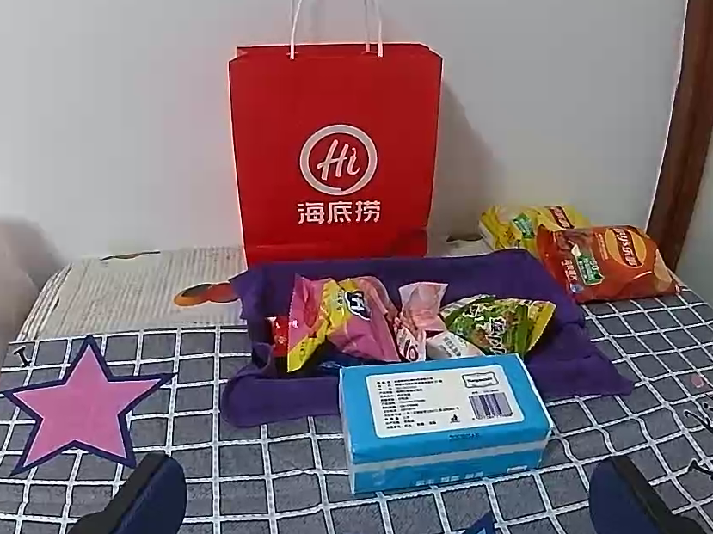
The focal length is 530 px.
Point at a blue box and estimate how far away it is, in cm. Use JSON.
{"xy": [427, 420], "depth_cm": 38.1}
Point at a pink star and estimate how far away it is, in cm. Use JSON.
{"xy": [83, 408], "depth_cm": 43.6}
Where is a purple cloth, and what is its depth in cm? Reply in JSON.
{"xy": [566, 366], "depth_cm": 47.5}
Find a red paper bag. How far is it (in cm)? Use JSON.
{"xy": [336, 125], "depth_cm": 53.4}
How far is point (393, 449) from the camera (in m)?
0.37
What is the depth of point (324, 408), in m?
0.45
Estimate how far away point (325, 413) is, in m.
0.45
